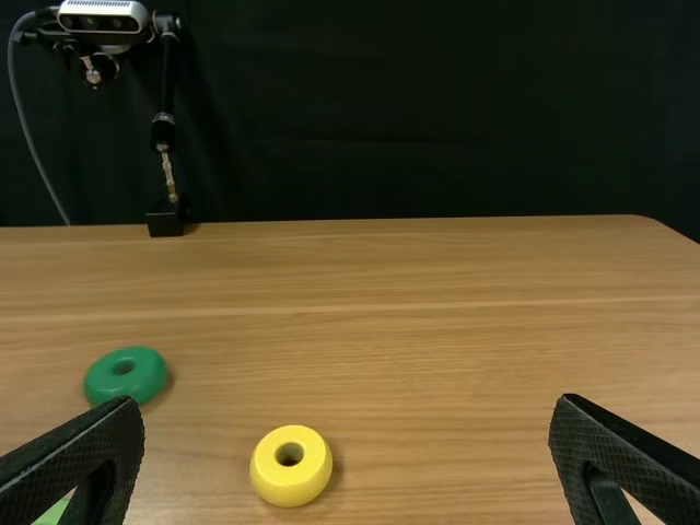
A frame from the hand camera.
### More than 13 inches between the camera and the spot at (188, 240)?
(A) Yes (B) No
A

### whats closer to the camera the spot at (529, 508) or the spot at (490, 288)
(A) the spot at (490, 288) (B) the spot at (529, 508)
B

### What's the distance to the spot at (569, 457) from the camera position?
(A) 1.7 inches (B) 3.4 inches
B

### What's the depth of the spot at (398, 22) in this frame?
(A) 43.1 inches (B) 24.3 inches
B

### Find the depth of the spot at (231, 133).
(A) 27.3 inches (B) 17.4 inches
A

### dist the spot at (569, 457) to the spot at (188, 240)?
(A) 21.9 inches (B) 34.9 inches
A

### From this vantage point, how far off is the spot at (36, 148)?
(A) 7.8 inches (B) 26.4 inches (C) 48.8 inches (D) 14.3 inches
B

